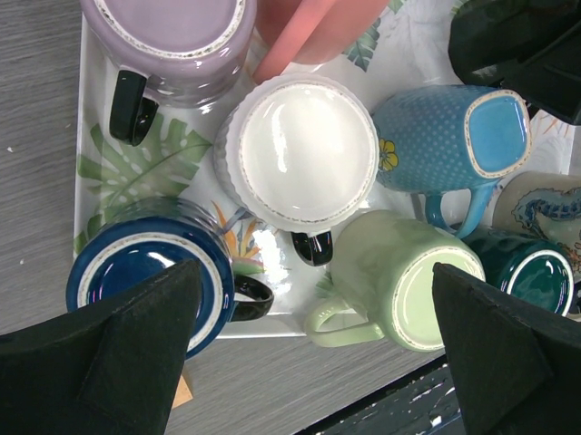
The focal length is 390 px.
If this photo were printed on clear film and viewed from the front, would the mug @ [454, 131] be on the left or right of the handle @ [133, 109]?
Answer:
Right
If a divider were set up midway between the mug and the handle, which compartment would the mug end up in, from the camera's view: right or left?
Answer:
Right
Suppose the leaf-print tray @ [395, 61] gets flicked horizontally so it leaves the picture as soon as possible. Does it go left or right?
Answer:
Right
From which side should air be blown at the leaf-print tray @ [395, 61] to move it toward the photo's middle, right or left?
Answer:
Right
